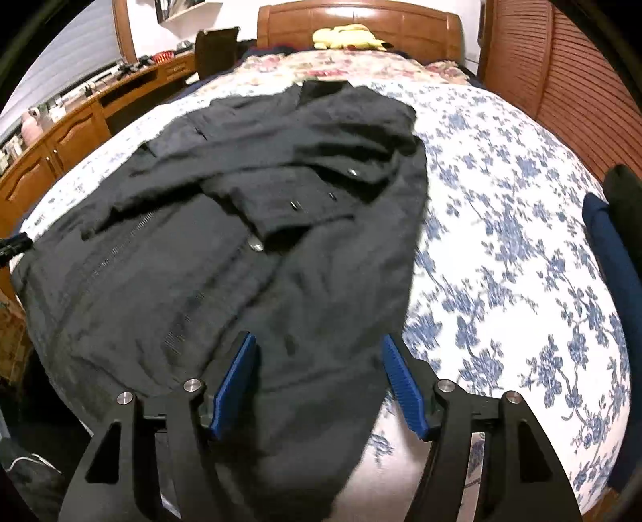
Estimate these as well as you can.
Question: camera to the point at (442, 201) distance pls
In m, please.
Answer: 0.174 m

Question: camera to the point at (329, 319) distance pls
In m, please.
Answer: 0.124 m

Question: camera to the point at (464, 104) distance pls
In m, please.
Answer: 0.316 m

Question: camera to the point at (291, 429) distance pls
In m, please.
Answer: 0.097 m

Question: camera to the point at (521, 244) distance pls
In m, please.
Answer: 0.143 m

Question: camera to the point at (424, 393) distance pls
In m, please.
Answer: 0.071 m

